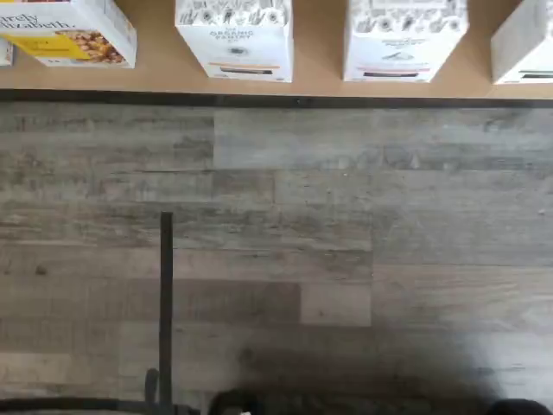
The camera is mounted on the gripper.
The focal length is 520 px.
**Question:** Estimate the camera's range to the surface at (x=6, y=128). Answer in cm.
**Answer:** Roughly 83.9 cm.

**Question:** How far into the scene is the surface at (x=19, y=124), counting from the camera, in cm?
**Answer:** 83.8 cm from the camera.

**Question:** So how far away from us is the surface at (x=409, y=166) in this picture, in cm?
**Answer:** 79.4 cm or so.

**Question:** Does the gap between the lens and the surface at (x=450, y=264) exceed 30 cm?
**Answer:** Yes

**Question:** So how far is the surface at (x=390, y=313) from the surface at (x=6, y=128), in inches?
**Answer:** Around 26.4 in, point to point.

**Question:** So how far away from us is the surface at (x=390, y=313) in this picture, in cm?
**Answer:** The depth is 78.1 cm.

